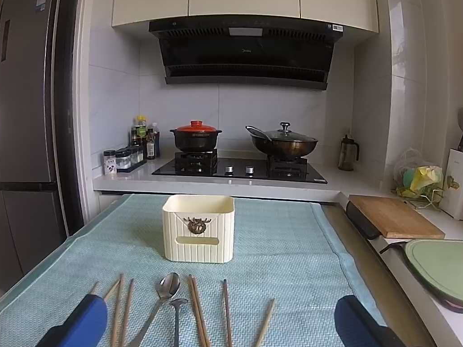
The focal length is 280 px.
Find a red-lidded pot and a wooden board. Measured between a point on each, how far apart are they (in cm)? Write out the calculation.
Red-lidded pot: at (196, 137), depth ~ 123.3 cm
Wooden board: at (395, 218), depth ~ 68.4 cm
Gap in the image plane ~ 71.4 cm
Depth gap = 123.3 - 68.4 = 54.9 cm
Straight-line distance = sqrt(gap in the image plane**2 + depth gap**2) = sqrt(71.4**2 + 54.9**2) = 90.1 cm
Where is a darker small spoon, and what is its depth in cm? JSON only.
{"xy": [176, 335], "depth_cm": 40.3}
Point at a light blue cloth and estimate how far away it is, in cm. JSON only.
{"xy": [283, 258], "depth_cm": 64.7}
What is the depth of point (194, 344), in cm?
40.0
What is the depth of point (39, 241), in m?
1.195
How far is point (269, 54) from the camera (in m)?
1.202
